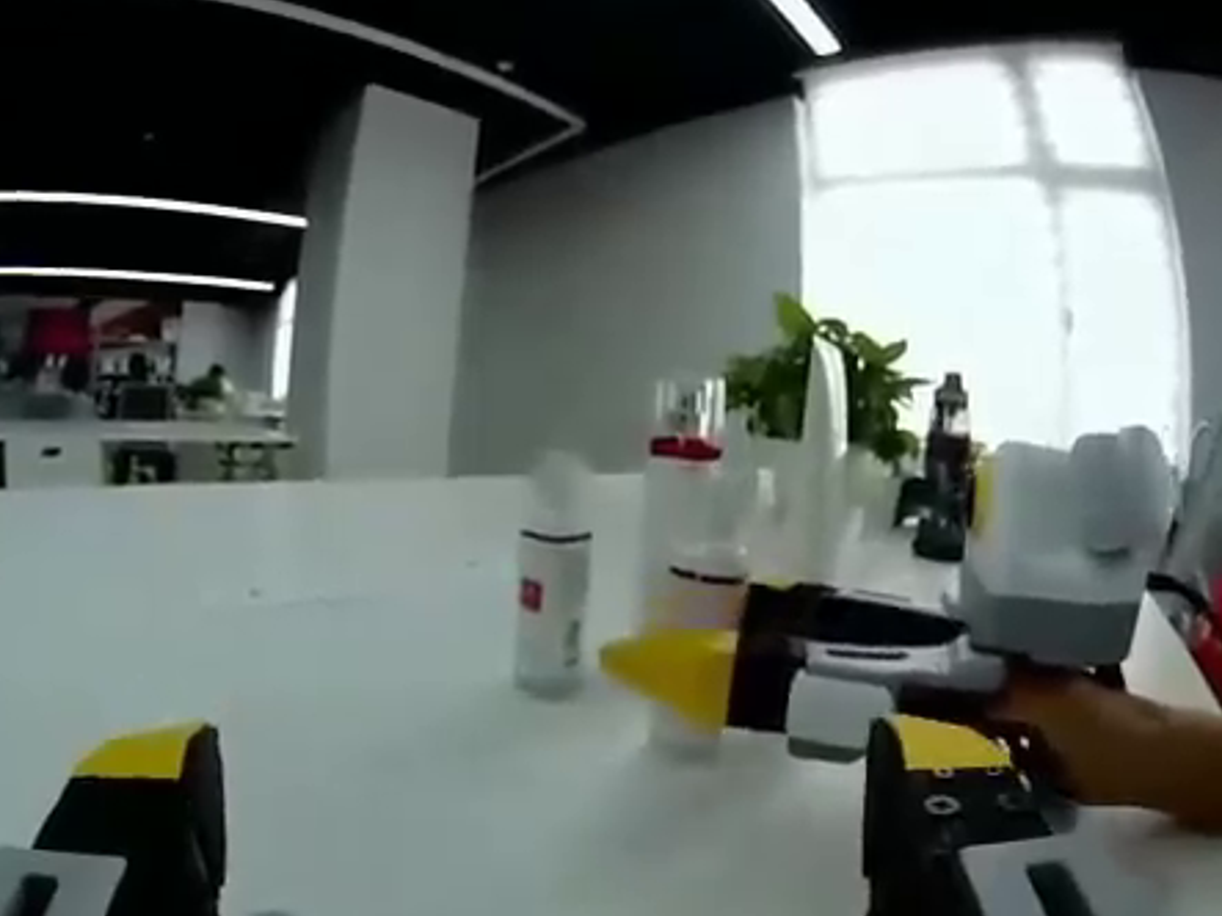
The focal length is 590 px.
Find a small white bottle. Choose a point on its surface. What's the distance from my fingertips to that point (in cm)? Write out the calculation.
Where the fingertips would meet: pixel (516, 689), depth ≈ 12.4 cm
Small white bottle: pixel (553, 539), depth ≈ 28.4 cm
Ahead = object depth - fingertip depth = 28.4 - 12.4 = 16.0 cm
Right of the fingertips ≈ 1.5 cm
Down from the fingertips ≈ -1.4 cm
Total distance = sqrt(ahead^2 + right^2 + down^2) = sqrt(16.0^2 + 1.5^2 + (-1.4)^2) = 16.1 cm
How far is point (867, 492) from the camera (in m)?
0.832
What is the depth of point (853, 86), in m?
1.897
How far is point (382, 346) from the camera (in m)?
2.708
